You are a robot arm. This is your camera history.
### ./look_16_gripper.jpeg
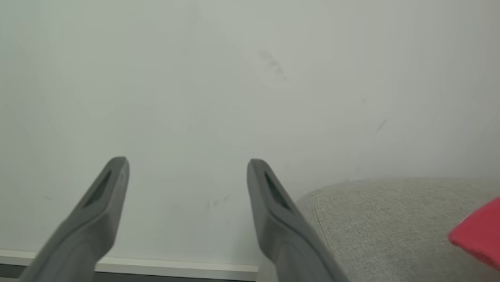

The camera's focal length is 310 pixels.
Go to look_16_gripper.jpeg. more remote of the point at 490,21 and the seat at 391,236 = point at 490,21
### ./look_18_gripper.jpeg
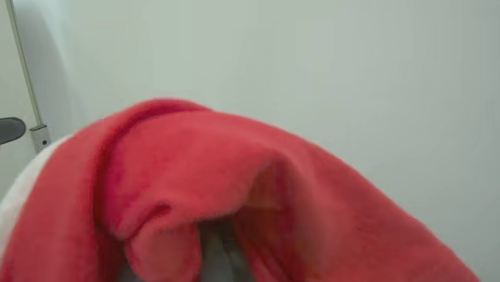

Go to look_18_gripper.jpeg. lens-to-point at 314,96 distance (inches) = 21.3
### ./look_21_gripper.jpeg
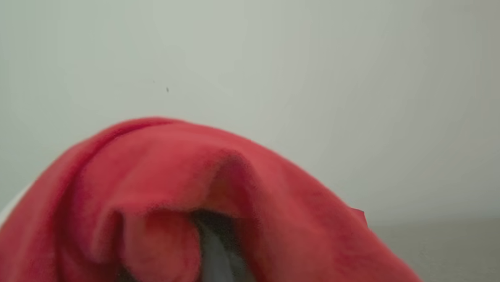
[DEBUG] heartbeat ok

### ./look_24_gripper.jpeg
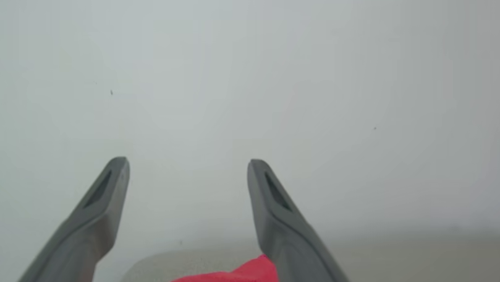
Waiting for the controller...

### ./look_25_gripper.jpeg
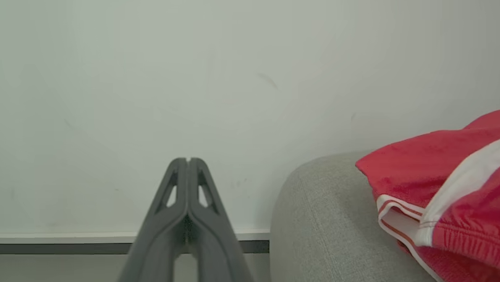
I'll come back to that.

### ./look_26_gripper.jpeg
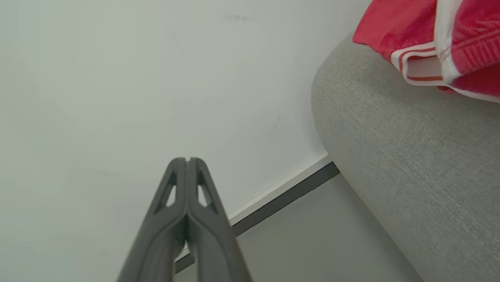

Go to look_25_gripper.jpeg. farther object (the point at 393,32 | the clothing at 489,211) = point at 393,32
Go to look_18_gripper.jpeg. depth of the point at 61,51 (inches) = 32.3
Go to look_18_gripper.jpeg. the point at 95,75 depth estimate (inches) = 31.0
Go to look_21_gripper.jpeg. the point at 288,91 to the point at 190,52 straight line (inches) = 8.3
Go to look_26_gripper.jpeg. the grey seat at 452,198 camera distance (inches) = 9.6
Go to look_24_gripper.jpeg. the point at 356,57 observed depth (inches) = 23.7
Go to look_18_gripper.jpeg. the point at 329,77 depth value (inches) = 20.4
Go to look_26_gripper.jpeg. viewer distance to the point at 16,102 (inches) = 20.2
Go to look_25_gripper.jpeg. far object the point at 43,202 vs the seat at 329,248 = point at 43,202
